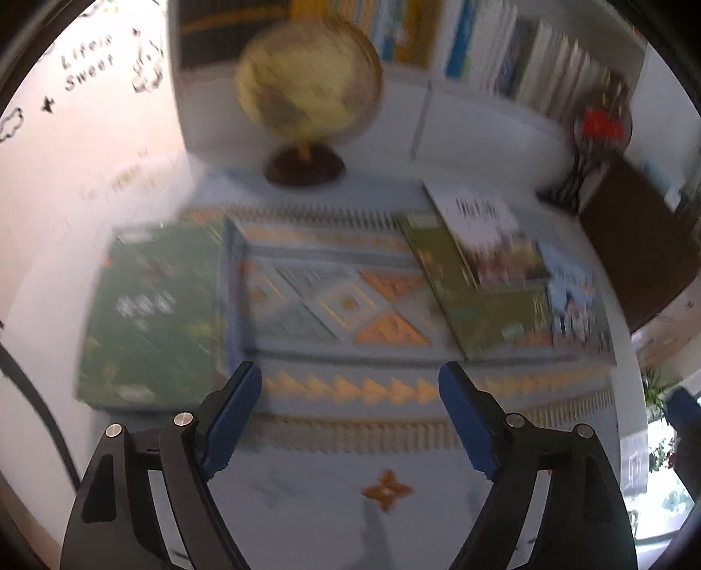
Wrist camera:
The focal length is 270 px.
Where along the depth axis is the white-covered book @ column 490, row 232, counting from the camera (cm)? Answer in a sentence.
I'd estimate 37 centimetres.

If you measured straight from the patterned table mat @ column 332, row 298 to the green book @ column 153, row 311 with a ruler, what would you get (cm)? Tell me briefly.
Close to 18 centimetres.

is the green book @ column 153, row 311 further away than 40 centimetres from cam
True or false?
False.

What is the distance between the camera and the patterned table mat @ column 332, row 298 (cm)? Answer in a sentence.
It's roughly 29 centimetres from the lens.

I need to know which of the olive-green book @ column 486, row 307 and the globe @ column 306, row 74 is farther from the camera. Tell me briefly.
The olive-green book, I'd say.

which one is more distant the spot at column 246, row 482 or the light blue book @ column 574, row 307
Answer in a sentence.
The more distant is the light blue book @ column 574, row 307.

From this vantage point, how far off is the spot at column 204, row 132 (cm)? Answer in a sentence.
Its depth is about 43 centimetres.

